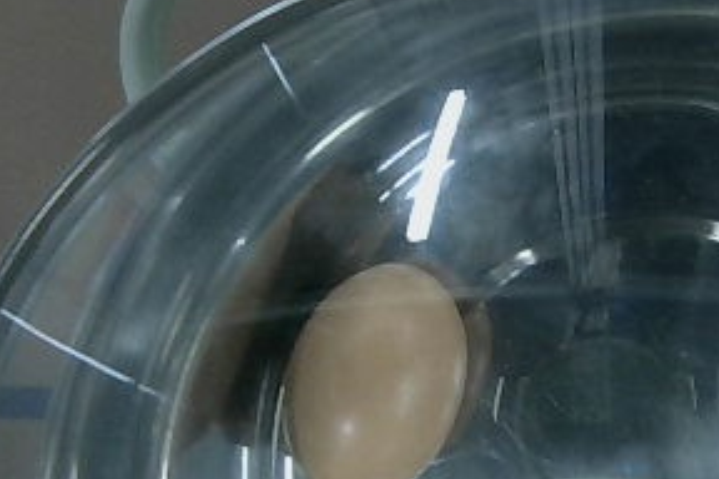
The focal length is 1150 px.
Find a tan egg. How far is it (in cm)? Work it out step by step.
Location: (375, 390)
Opposite edges: (289, 369), (459, 397)
Size in the image = sqrt((459 - 289)^2 + (397 - 369)^2) = 172 px
Actual size: about 4.1 cm
Distance from the camera = focal length * actual size / size in the image = 1150 * 4.1 / 172 = 27.4 cm
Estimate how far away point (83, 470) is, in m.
0.221
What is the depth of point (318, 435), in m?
0.265
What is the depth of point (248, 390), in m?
0.257
